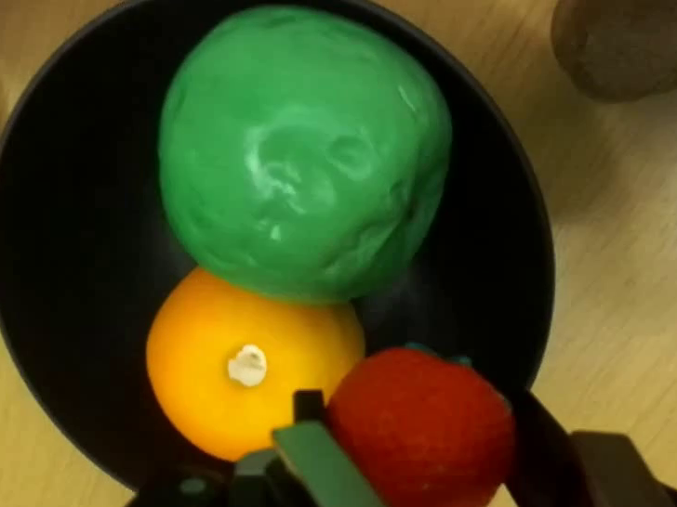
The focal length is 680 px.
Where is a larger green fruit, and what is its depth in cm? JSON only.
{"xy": [307, 117], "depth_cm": 15.8}
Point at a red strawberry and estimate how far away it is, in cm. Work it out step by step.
Position in the image: (418, 416)
Edges: (370, 357), (487, 503)
Span in pixels = √((487 - 370)² + (503 - 357)²) = 187 px
Actual span ≈ 3.9 cm
Depth = focal length · actual span / span in pixels = 680 · 3.9 / 187 = 14.2 cm
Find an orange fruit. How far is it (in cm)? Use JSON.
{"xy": [245, 349], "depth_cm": 21.5}
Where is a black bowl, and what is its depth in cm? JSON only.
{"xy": [87, 261], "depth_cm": 24.8}
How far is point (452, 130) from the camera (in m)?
0.190
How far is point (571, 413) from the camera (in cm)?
26.8
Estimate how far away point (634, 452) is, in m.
0.133
